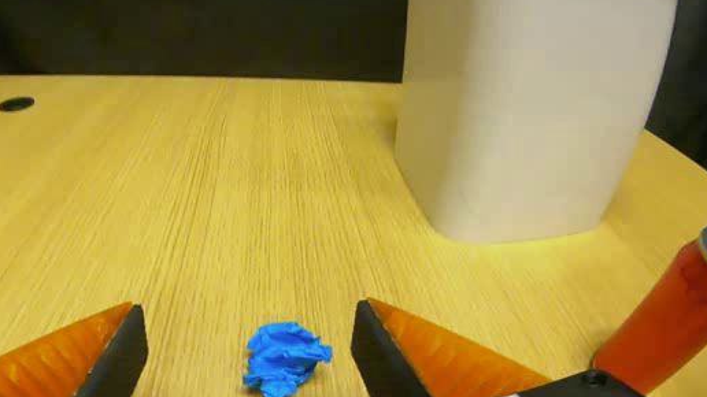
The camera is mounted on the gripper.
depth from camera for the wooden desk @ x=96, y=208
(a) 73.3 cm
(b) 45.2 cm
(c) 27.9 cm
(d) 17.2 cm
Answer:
(c)
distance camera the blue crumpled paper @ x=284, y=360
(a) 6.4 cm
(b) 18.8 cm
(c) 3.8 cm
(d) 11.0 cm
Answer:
(b)
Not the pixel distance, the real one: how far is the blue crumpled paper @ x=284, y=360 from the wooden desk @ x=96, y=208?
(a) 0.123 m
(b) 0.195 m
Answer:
(b)
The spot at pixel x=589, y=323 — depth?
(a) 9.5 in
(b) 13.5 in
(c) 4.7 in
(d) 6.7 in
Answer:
(a)
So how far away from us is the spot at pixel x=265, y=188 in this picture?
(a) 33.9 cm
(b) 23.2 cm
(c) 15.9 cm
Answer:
(a)
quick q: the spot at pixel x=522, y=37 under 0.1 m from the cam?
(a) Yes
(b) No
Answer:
(b)
